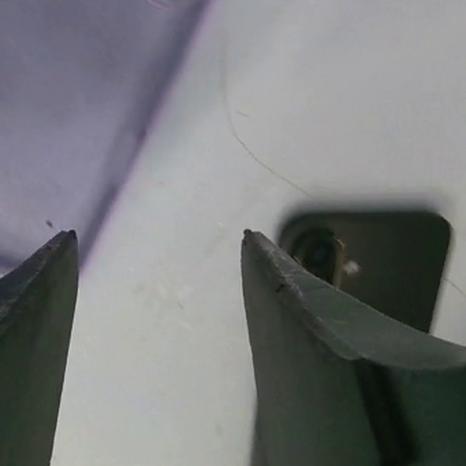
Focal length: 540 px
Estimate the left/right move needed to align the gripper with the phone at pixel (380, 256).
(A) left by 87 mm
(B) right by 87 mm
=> B
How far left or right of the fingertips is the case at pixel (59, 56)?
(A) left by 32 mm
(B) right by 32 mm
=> A
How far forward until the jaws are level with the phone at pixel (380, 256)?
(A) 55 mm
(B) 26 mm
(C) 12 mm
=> B
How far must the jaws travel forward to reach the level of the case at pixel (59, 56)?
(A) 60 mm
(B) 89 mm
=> A
